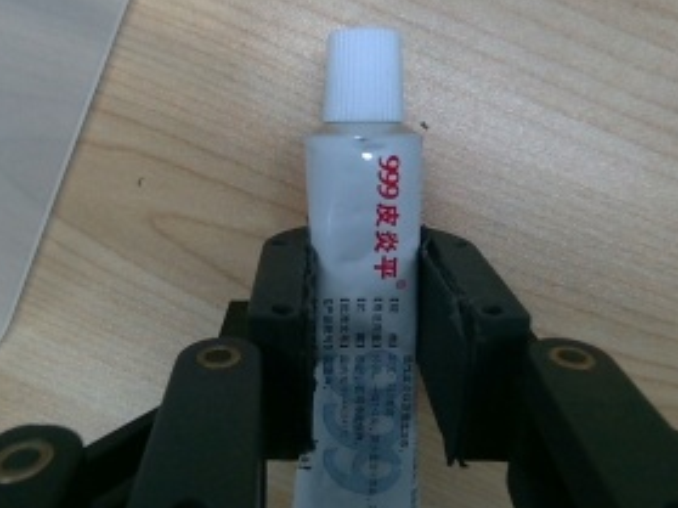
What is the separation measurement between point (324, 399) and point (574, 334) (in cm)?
6.2

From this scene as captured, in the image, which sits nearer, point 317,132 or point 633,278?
point 317,132

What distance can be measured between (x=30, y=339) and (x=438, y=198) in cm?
9.8

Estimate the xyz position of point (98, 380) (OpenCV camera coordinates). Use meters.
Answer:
(-0.056, 0.029, 0.120)

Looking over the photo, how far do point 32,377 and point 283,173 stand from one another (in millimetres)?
75

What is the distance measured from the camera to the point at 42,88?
109 millimetres

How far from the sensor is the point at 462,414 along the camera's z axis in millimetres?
75

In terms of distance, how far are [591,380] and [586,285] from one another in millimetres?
55

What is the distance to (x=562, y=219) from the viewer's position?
0.113 m

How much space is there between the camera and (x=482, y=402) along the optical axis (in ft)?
0.245

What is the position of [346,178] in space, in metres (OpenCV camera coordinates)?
(0.001, -0.012, 0.081)

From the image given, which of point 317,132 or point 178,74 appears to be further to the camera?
point 178,74

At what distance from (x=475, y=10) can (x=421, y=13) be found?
0.43 inches

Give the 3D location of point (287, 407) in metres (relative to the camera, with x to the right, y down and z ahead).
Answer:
(-0.007, 0.022, 0.076)

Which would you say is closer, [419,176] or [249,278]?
[419,176]

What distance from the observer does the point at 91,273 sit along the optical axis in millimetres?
117

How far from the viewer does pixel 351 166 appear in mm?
80

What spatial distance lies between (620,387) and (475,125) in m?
0.063

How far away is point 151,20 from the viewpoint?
0.355 ft

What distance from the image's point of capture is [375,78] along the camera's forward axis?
8.1cm

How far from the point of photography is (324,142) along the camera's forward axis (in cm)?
8.0
